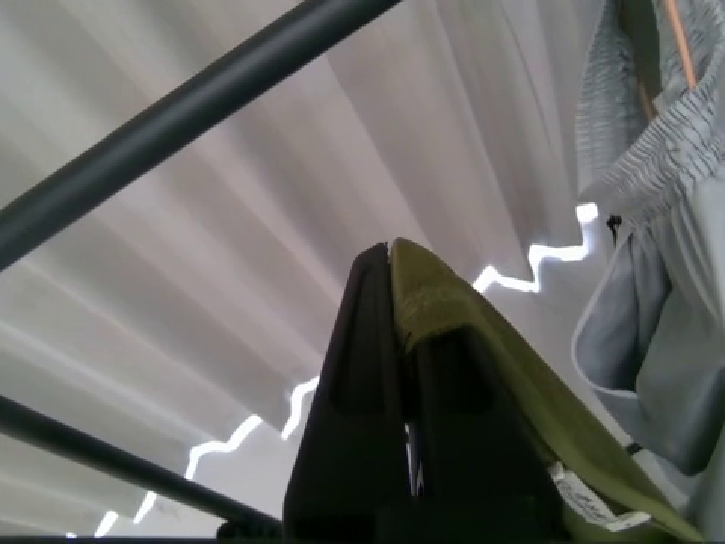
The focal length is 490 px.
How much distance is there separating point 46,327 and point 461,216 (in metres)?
0.964

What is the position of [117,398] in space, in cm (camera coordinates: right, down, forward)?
(-62.3, 32.1, 122.0)

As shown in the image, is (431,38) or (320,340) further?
(320,340)

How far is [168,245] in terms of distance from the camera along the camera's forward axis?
39.19 inches

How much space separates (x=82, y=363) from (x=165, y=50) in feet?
2.407

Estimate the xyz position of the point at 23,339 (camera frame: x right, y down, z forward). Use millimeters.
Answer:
(-708, 140, 995)

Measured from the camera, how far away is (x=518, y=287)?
137.0 cm

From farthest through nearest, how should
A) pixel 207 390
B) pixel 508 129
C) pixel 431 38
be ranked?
pixel 207 390 > pixel 508 129 > pixel 431 38

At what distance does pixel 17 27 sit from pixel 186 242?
0.455 metres

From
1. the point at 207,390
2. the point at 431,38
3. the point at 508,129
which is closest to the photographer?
the point at 431,38

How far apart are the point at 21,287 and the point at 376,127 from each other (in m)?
0.758

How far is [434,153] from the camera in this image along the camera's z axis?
42.08 inches

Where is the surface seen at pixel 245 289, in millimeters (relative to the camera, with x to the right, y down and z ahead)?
(-275, 41, 1145)

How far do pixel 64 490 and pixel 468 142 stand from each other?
1.390 m

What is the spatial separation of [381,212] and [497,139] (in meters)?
0.304

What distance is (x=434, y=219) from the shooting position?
1.197m

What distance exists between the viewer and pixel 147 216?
936 mm

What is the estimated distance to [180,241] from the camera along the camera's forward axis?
99.7 centimetres

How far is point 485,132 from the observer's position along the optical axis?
1.079m

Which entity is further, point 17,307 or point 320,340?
point 320,340

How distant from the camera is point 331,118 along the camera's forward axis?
3.079ft

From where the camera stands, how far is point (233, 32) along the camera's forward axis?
777mm
